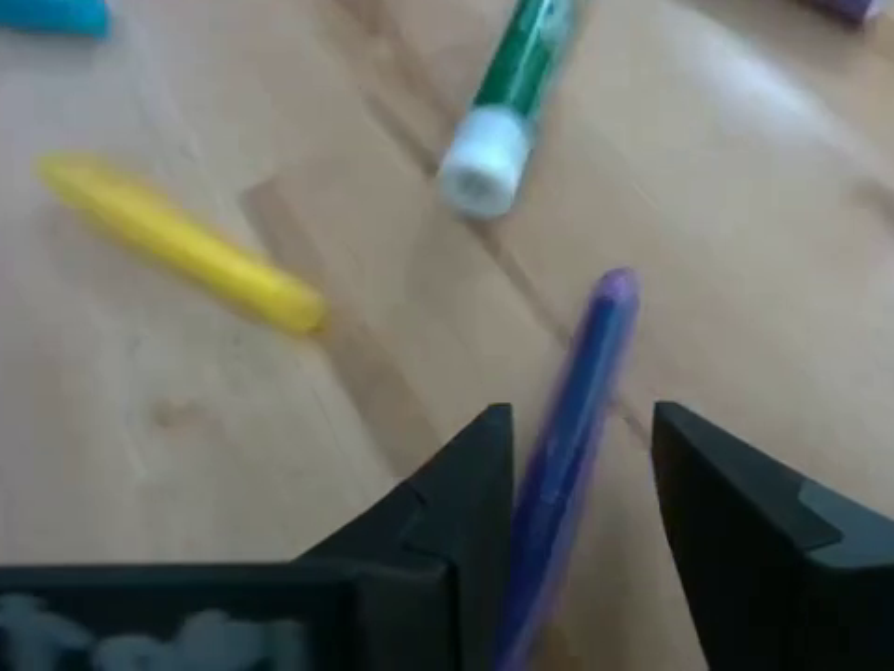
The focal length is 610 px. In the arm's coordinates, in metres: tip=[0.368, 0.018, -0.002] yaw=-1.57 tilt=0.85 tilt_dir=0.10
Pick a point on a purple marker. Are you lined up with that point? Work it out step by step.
Purple marker: pixel (578, 403)
Where the gripper would land if it went straight down: (596, 445)
Gap right in the picture ≈ -0.003 m
Gap up in the picture ≈ 0.008 m
Picture right, in the arm's axes = (cos(yaw), sin(yaw)) = (cos(-1.57), sin(-1.57)) = (0.001, -1.000)
Picture up, in the arm's axes = (-sin(yaw), cos(yaw)) = (1.000, 0.001)
Move = gap right × picture right + gap up × picture up = -0.003 × (0.001, -1.000) + 0.008 × (1.000, 0.001) = (0.008, 0.003) m
Goal = tip + move = (0.368, 0.018) + (0.008, 0.003) = (0.376, 0.021) m
Distance to move = √(0.008² + 0.003²) = 0.009 m
Lined up (within 0.02 m)? 0.009 < 0.02, so yes
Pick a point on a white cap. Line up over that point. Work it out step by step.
White cap: pixel (485, 161)
Where the gripper would land if it went straight down: (596, 445)
Gap right in the picture ≈ -0.022 m
Gap up in the picture ≈ 0.060 m
Picture right, in the arm's axes = (cos(yaw), sin(yaw)) = (cos(-1.57), sin(-1.57)) = (0.001, -1.000)
Picture up, in the arm's axes = (-sin(yaw), cos(yaw)) = (1.000, 0.001)
Move = gap right × picture right + gap up × picture up = -0.022 × (0.001, -1.000) + 0.060 × (1.000, 0.001) = (0.060, 0.022) m
Goal = tip + move = (0.368, 0.018) + (0.060, 0.022) = (0.428, 0.040) m
Distance to move = √(0.060² + 0.022²) = 0.064 m
Lined up already (within 0.02 m)? 0.064 ≥ 0.02, so no
